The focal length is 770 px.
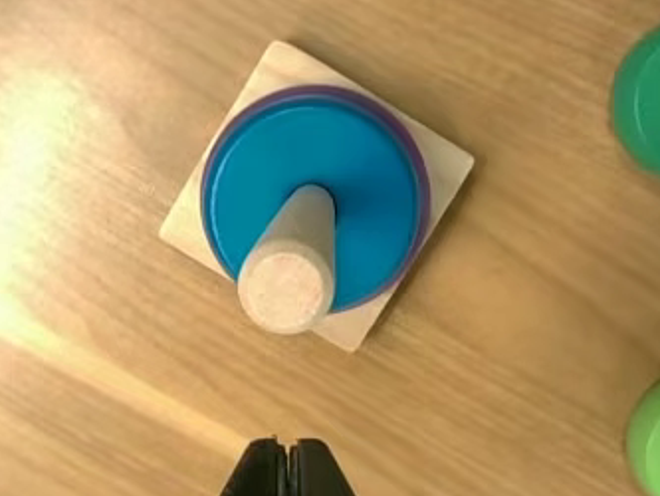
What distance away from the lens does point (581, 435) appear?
0.310 metres

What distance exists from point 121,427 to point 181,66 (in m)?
0.145

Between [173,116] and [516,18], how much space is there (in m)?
0.133

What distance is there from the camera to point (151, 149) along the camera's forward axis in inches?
11.46

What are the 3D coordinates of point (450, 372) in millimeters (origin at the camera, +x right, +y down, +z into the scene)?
(46, 48, 306)

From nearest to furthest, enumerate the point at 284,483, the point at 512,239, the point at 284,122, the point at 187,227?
the point at 284,483, the point at 284,122, the point at 187,227, the point at 512,239

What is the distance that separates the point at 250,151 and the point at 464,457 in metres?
0.153

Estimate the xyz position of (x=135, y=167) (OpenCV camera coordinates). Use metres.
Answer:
(-0.075, -0.031, 0.292)

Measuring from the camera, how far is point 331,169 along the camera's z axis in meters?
0.240

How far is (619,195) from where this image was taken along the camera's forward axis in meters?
0.296

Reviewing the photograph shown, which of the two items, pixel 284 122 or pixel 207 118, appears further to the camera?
pixel 207 118

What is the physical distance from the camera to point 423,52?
0.940ft

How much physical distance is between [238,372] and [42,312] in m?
0.081

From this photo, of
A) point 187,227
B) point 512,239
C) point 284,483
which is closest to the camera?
point 284,483

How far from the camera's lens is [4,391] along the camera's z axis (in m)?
0.305

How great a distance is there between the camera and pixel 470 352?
30.5 centimetres

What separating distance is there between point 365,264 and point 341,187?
2.6cm

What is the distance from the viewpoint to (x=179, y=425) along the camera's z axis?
30.8cm

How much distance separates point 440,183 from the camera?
275 mm

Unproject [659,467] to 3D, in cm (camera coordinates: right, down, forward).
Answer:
(11.9, 8.0, 29.1)

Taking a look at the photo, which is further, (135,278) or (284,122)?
(135,278)

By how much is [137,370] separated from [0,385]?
0.185ft
